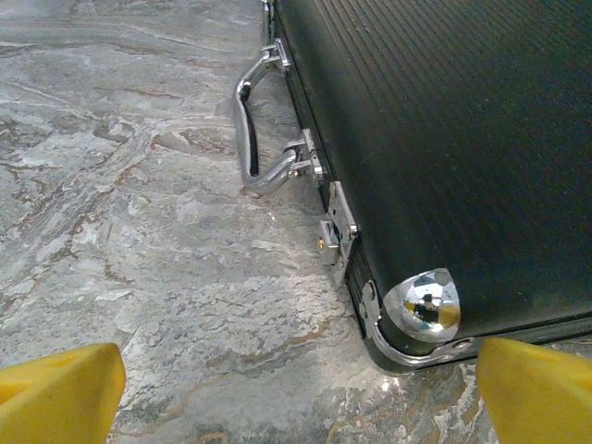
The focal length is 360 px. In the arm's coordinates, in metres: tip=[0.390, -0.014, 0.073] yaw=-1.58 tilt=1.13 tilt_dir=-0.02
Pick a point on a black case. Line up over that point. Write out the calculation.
Black case: at (444, 140)
Where the gripper would land: (297, 409)
Gap right in the picture ≈ 0.054 m
Gap up in the picture ≈ 0.077 m
Picture right, in the arm's axes = (cos(yaw), sin(yaw)) = (cos(-1.58), sin(-1.58)) = (-0.009, -1.000)
Picture up, in the arm's axes = (-sin(yaw), cos(yaw)) = (1.000, -0.009)
Move = gap right * picture right + gap up * picture up = 0.054 * (-0.009, -1.000) + 0.077 * (1.000, -0.009) = (0.077, -0.055) m
New position = tip + move = (0.390, -0.014) + (0.077, -0.055) = (0.467, -0.069) m
Length of the move = sqrt(0.077^2 + (-0.055)^2) = 0.095 m
Already lined up (within 0.02 m)? 0.095 >= 0.02, so no
